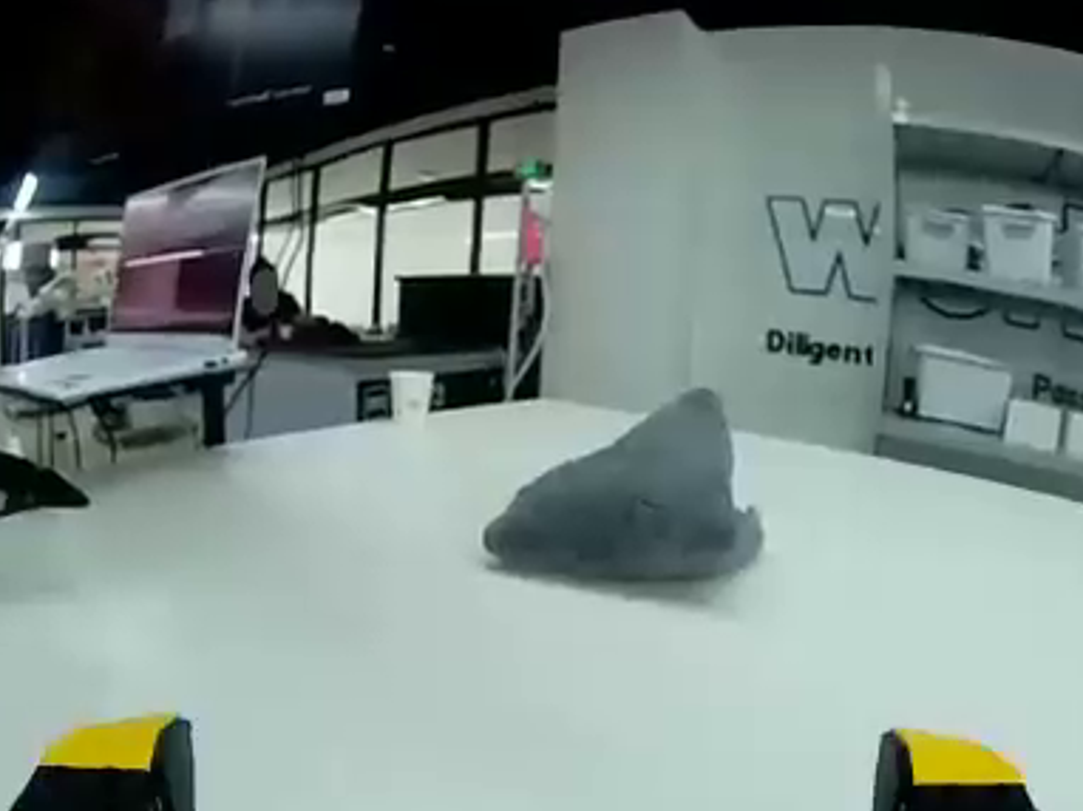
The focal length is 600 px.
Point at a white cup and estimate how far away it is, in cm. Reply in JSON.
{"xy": [409, 384], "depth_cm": 92.9}
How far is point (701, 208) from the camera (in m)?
2.504
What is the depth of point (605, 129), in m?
2.615
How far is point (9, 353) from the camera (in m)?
3.835
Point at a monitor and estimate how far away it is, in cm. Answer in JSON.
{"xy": [188, 233], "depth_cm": 66.8}
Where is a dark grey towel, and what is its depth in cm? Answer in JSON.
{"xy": [636, 511], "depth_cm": 40.0}
